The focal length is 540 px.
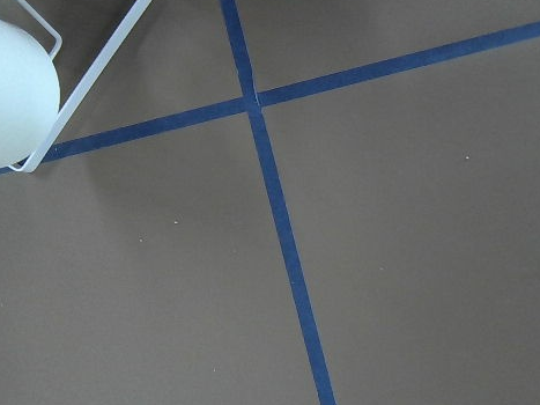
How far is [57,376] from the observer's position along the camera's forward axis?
35.9cm

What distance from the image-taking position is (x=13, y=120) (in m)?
0.247

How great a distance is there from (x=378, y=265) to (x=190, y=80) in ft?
0.565

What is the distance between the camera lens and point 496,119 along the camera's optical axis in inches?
13.54

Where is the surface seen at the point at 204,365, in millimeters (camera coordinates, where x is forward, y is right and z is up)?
(354, -43, -107)

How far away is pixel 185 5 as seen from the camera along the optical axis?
35.4cm

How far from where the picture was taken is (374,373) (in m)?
0.348

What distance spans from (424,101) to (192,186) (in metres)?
0.161

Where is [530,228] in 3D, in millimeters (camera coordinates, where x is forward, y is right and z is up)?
(343, 168, -17)

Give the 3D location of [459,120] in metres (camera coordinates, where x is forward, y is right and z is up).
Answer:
(0.345, 0.123, 0.053)

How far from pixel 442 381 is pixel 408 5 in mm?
245

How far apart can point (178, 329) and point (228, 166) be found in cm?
11.2

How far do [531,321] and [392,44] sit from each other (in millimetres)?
200

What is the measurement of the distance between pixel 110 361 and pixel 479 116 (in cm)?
28.9

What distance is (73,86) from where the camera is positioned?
1.169 feet

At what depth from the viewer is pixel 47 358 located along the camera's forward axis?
0.359 m

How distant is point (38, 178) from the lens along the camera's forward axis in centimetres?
35.9

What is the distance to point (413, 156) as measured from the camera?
0.347 meters
